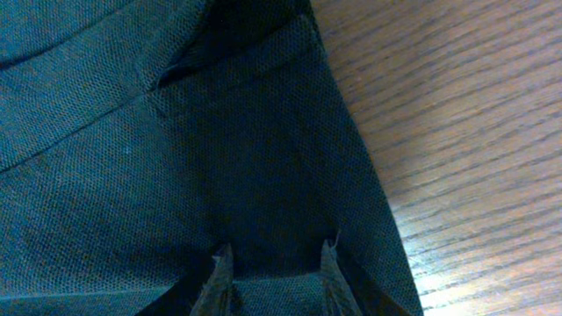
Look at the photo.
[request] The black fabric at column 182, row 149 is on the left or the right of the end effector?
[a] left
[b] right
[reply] [a] left
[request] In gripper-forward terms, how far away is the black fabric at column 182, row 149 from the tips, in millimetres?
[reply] 8mm.
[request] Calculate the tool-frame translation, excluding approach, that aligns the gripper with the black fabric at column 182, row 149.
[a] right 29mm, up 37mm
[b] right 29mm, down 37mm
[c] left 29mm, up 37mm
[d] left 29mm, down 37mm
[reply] [c] left 29mm, up 37mm
